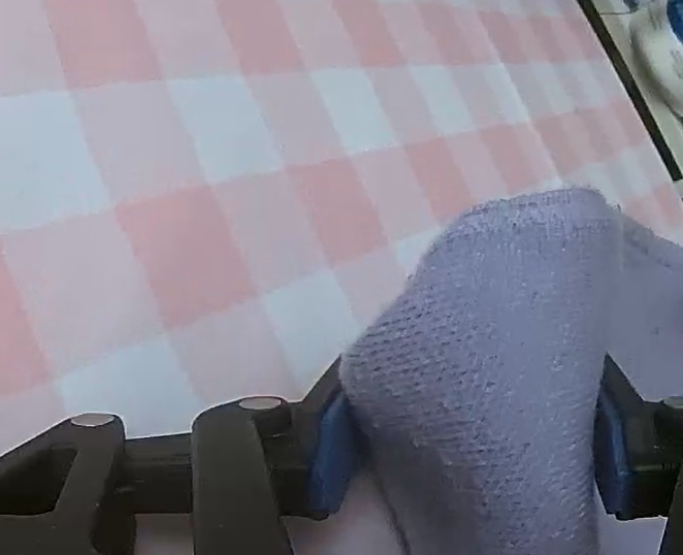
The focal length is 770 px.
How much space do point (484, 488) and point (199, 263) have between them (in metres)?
0.074

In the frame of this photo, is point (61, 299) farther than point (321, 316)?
No

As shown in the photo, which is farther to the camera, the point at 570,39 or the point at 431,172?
the point at 570,39

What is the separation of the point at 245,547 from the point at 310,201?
115mm

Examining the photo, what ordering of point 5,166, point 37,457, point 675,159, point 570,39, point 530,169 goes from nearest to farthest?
1. point 37,457
2. point 5,166
3. point 530,169
4. point 570,39
5. point 675,159

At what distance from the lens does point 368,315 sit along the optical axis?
0.180 m

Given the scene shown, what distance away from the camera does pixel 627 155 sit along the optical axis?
36.4cm

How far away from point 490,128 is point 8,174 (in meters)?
0.180

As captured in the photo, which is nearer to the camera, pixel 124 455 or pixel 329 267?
pixel 124 455

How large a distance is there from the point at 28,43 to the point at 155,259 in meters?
0.048

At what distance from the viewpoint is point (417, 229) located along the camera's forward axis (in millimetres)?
207

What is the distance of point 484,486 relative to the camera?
0.332 feet

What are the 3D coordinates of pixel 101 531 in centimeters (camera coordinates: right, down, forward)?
(-2.7, 2.8, 7.8)

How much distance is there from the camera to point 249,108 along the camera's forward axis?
0.176 meters

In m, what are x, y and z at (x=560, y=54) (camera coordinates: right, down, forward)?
(0.104, -0.107, 0.350)

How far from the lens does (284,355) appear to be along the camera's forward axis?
0.511 feet

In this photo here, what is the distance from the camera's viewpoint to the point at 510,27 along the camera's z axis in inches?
12.45

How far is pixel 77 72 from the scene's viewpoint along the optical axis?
0.142 metres

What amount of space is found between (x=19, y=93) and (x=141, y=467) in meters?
0.074

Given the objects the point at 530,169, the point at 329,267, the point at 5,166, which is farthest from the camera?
the point at 530,169

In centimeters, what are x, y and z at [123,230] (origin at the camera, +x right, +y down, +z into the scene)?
(-4.0, -0.8, 13.8)

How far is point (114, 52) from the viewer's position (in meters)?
0.150

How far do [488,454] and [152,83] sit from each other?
0.339 ft
